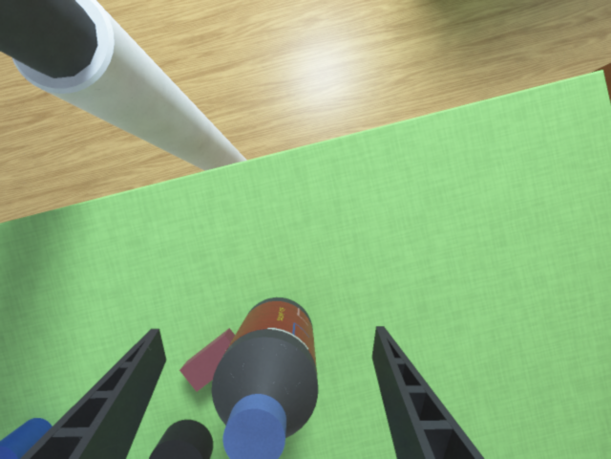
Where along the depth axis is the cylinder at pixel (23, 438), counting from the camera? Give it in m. approximately 0.276m
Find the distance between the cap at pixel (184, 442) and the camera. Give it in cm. approximately 27.4cm
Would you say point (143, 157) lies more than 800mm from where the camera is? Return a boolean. true
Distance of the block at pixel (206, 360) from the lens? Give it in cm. approximately 28.1cm
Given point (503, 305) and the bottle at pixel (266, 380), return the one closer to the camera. the bottle at pixel (266, 380)
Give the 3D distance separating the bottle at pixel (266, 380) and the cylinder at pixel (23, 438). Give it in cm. approximately 26.2cm
